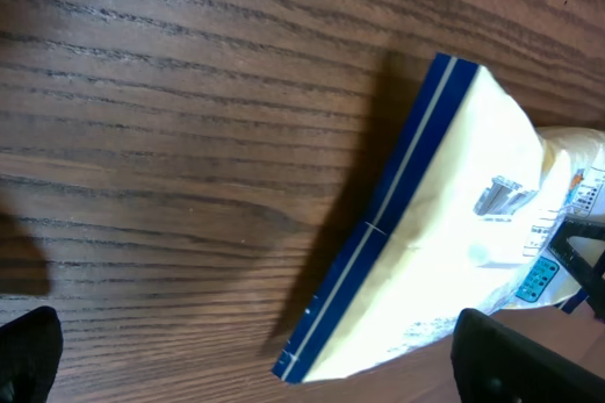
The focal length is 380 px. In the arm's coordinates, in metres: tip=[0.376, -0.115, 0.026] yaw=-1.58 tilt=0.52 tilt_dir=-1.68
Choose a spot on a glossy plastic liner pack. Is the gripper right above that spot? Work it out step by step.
Glossy plastic liner pack: pixel (475, 194)
Going straight down, the gripper lands at: (196, 256)
Gap right in the image ≈ 0.090 m
Gap up in the image ≈ 0.014 m
Image right, in the arm's axes = (cos(yaw), sin(yaw)) = (cos(-1.58), sin(-1.58)) = (-0.009, -1.000)
Image up, in the arm's axes = (-sin(yaw), cos(yaw)) = (1.000, -0.009)
Move = gap right * image right + gap up * image up = 0.090 * (-0.009, -1.000) + 0.014 * (1.000, -0.009) = (0.013, -0.090) m
Target = tip + move = (0.376, -0.115) + (0.013, -0.090) = (0.389, -0.205) m
Length of the move = sqrt(0.013^2 + (-0.090)^2) = 0.091 m
Lined up (within 0.02 m)? 0.091 >= 0.02, so no
